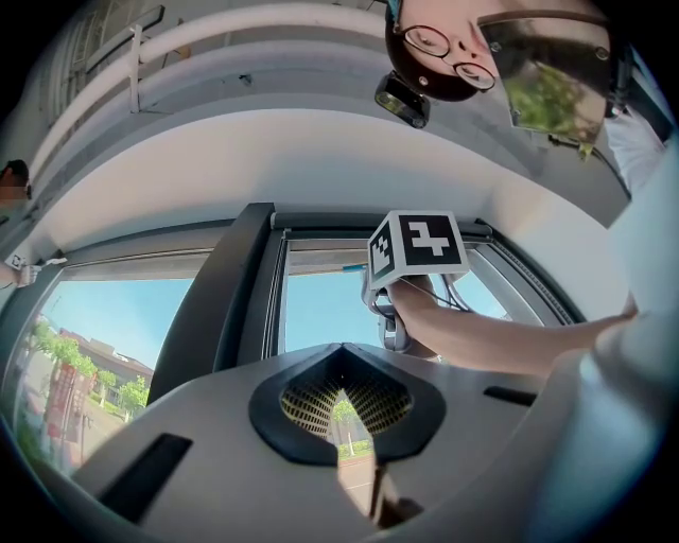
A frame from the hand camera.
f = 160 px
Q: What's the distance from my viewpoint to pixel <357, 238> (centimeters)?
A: 39.0 cm.
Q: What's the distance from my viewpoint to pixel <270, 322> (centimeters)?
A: 20.3 cm.
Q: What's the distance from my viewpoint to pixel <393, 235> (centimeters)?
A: 13.9 cm.
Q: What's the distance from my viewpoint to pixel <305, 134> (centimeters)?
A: 31.6 cm.
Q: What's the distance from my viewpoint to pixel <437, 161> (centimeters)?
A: 38.2 cm.
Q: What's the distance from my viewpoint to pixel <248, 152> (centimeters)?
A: 31.9 cm.
